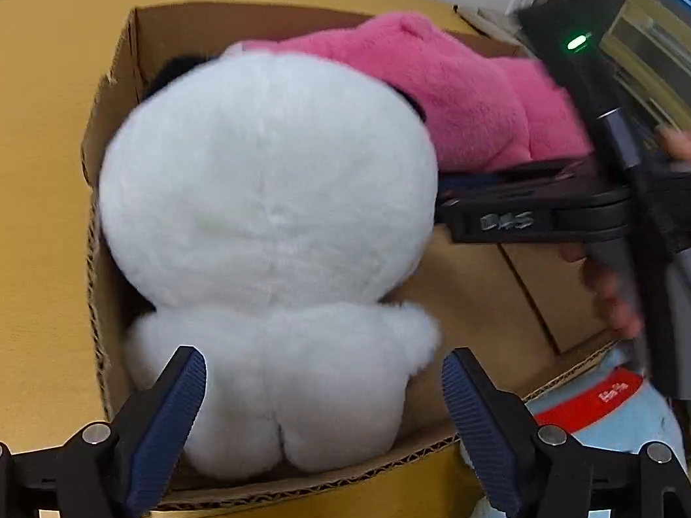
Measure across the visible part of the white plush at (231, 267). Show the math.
Real span ≈ 12.8 cm
Edges: (127, 279), (425, 246)
Apparent span = √((425 - 127)² + (279 - 246)²) = 300 px
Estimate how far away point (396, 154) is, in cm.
15.7
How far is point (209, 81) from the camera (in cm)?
14.6
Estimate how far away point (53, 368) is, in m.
0.180
